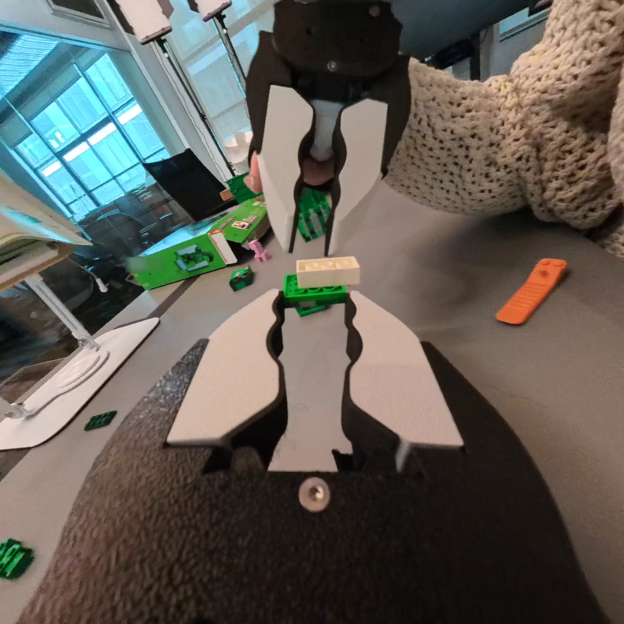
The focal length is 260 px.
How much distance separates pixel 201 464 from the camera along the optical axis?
0.06m

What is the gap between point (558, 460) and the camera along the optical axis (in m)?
0.12

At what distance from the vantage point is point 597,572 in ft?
0.30

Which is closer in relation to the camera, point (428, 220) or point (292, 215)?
point (292, 215)

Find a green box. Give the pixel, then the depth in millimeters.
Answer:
(189, 260), 558 millimeters

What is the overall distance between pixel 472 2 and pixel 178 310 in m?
3.11

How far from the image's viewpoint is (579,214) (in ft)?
0.70

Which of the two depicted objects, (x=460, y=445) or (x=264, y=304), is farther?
(x=264, y=304)

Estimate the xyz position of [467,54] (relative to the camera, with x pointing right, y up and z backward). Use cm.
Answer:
(128.1, 212.0, -215.2)

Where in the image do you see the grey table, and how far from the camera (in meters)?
(478, 354), 0.176 meters

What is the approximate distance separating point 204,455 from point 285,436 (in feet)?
0.44

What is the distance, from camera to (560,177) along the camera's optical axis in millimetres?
209

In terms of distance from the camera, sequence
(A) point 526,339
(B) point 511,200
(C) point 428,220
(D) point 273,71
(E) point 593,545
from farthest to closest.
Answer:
(C) point 428,220 > (B) point 511,200 > (A) point 526,339 > (D) point 273,71 > (E) point 593,545

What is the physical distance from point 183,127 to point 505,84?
474.2 cm

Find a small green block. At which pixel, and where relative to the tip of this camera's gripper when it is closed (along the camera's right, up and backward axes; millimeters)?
[241, 278], offset (-113, 44, -274)

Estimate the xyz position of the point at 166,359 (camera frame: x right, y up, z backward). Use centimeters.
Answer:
(-18.8, -6.1, -33.7)

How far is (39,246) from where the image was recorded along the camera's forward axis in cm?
36.9

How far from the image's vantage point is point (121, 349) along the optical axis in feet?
1.34

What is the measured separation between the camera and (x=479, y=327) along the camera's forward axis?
0.19 m

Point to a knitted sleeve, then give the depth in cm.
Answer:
[506, 135], 22.1 cm

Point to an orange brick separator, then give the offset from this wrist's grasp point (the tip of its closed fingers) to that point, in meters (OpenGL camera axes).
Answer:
[530, 290], offset (0.161, 0.007, -0.050)

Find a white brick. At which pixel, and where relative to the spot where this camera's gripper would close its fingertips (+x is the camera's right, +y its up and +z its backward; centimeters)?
(327, 271), offset (0.7, 1.1, 1.3)

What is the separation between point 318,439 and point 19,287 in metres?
4.05
